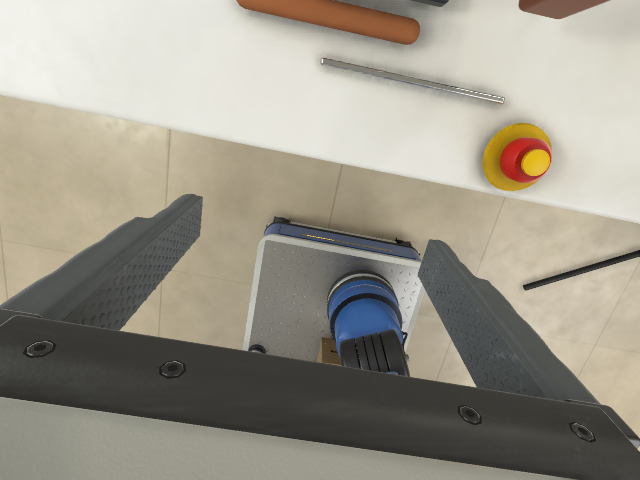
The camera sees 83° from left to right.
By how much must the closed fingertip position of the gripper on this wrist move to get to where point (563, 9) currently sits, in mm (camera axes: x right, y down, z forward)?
(223, -207, 120)

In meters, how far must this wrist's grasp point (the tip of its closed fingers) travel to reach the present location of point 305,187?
1.111

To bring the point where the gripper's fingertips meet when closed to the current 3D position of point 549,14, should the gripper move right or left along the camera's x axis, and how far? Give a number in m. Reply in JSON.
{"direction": "right", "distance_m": 0.222}

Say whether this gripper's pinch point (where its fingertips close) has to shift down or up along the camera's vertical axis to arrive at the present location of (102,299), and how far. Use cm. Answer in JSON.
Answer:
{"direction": "down", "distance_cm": 1.9}

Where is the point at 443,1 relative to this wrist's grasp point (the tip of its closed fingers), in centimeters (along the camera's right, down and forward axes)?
(14.0, -26.3, 19.6)

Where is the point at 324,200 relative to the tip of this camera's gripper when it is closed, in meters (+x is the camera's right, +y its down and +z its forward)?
(0.019, -0.141, 1.110)

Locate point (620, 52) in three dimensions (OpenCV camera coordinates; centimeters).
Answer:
(37.3, -23.3, 45.2)

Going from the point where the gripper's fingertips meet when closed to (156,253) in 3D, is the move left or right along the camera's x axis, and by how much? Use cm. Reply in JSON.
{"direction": "left", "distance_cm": 6.2}

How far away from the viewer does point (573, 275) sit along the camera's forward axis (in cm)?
139.4

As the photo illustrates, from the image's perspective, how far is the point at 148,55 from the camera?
45.4cm

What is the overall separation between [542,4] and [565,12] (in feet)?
0.087

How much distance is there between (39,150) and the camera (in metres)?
1.261

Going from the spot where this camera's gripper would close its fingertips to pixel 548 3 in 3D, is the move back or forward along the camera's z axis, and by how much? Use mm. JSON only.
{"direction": "forward", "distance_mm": 114}

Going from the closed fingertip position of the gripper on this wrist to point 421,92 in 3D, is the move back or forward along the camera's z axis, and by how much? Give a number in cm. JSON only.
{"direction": "forward", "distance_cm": 26.0}

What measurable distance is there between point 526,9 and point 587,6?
0.052 m

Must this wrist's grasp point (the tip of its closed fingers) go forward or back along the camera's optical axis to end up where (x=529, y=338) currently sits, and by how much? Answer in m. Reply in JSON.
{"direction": "back", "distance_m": 0.083}

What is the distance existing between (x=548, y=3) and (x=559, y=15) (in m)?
0.032

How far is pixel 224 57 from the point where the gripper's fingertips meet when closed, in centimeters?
35.4

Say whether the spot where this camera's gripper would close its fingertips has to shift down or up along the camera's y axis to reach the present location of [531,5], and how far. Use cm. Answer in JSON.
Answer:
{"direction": "up", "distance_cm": 21.5}

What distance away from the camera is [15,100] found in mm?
1207
